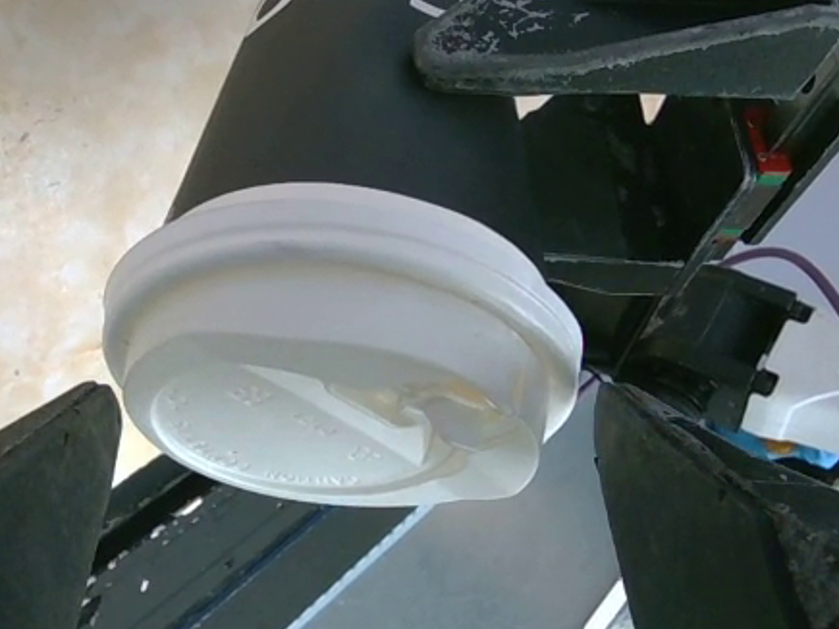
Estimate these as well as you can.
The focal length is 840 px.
Prompt: How far would the fingers have to move in a straight line to touch the lid located at (348, 342)?
Response: Around 2 centimetres, I'd say.

